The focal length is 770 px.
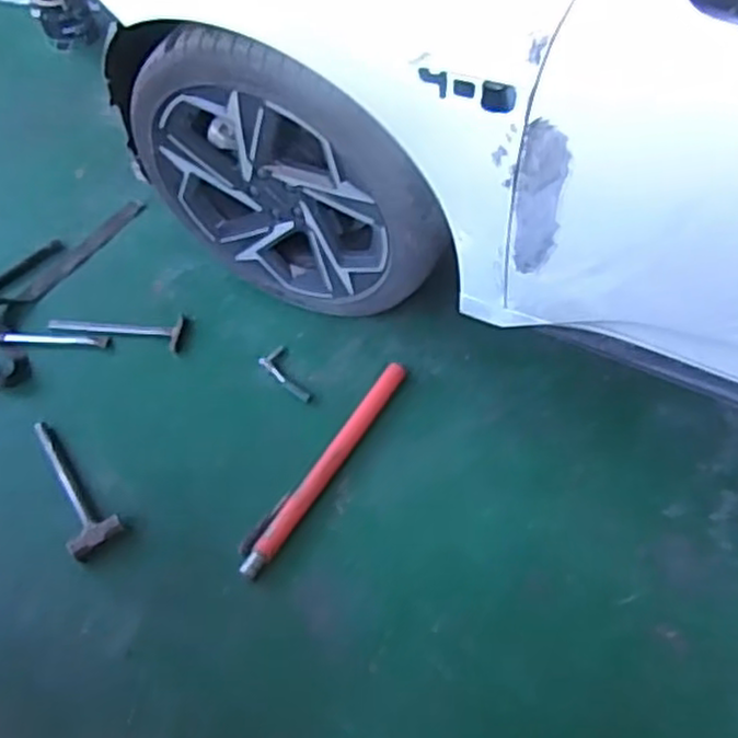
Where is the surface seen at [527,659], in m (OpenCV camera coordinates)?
(0.286, 0.526, 1.389)

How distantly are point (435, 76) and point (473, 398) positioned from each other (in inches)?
29.05

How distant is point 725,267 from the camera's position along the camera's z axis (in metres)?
1.315

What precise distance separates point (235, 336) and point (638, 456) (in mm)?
914

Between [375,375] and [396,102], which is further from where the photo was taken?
[375,375]

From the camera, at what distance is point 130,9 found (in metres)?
1.322

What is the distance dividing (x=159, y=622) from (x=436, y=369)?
75.4cm

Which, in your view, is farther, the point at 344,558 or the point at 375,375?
the point at 375,375

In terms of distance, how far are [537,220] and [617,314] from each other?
1.044 ft

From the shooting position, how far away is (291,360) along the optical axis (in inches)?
67.11

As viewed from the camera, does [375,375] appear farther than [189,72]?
Yes

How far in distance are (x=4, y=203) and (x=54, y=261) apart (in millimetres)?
310

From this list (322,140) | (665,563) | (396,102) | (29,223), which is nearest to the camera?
(396,102)

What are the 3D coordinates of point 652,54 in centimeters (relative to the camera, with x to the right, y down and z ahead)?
(43.7, -48.6, 118.6)

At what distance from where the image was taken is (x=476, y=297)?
4.856 ft

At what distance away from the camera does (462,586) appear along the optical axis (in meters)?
1.449

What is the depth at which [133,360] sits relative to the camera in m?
1.729

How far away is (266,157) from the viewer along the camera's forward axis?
148.0 centimetres

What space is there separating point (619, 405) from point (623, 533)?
0.914ft

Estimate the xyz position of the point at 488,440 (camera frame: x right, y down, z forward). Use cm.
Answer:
(24.9, 14.9, 159.2)

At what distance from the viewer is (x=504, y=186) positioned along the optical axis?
118.7cm

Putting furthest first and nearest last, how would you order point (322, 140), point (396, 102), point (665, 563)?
1. point (665, 563)
2. point (322, 140)
3. point (396, 102)

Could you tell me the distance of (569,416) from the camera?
1626mm
